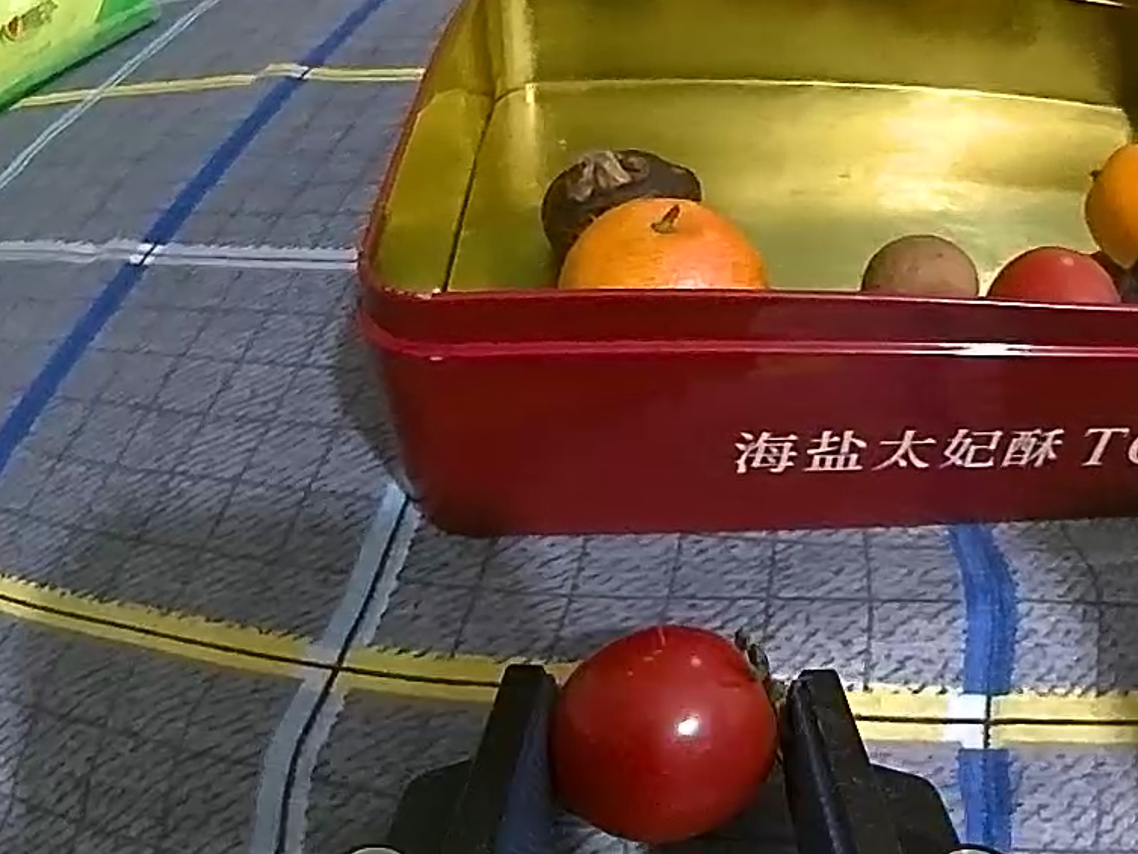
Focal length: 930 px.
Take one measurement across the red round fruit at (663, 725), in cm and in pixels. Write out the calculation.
True span ≈ 2.7 cm
Endpoints: (663, 626), (663, 842)
Span in the image = 842 − 626 = 216 px
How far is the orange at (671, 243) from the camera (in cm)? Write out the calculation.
True span ≈ 3.3 cm
Endpoints: (576, 243), (750, 243)
Span in the image = 750 − 576 = 174 px
Distance from the camera = focal length × true span ÷ span in the image = 930 × 3.3 ÷ 174 = 17.6 cm
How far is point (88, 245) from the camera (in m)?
0.229
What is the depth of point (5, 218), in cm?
24.4
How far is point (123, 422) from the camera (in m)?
0.181
